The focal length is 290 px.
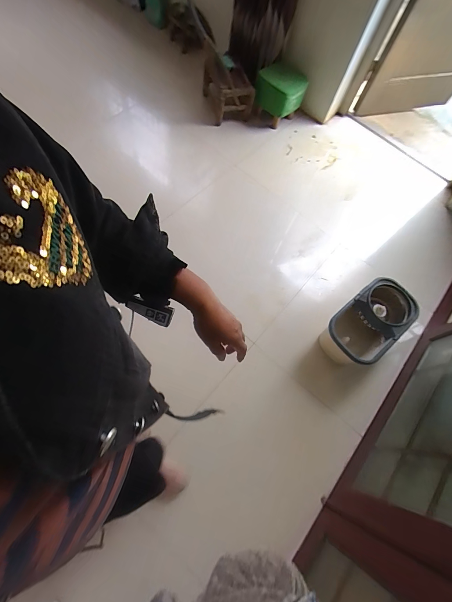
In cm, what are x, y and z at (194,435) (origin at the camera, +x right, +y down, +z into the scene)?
(-14.4, 61.7, 134.8)

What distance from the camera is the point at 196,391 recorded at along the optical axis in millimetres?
1429

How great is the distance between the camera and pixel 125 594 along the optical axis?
0.880m

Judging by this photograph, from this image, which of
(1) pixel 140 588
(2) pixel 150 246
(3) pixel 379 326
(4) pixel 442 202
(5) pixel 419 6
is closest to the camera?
(2) pixel 150 246

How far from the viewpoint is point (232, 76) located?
175.2 centimetres

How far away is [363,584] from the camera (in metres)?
0.917

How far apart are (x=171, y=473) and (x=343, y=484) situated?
2.288 ft

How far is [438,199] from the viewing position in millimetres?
2040

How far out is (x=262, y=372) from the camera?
1415 millimetres

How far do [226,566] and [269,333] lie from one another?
1.166 m

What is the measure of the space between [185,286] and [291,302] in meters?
1.188

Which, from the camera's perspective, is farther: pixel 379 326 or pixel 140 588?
pixel 379 326

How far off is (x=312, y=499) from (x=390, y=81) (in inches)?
99.33

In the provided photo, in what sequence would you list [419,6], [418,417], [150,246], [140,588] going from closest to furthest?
[150,246], [140,588], [418,417], [419,6]

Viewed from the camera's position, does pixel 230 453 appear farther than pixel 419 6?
No

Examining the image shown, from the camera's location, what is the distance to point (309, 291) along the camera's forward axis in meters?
1.573

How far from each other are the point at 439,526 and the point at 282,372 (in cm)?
76.4

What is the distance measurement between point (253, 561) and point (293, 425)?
1100mm

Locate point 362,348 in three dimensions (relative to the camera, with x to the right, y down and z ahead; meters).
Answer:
(0.657, 0.229, 1.410)

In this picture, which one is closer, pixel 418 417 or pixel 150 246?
pixel 150 246

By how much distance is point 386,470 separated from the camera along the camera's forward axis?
1.109 m

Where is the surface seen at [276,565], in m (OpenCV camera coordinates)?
(0.054, 0.279, 0.309)

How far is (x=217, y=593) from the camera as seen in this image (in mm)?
277
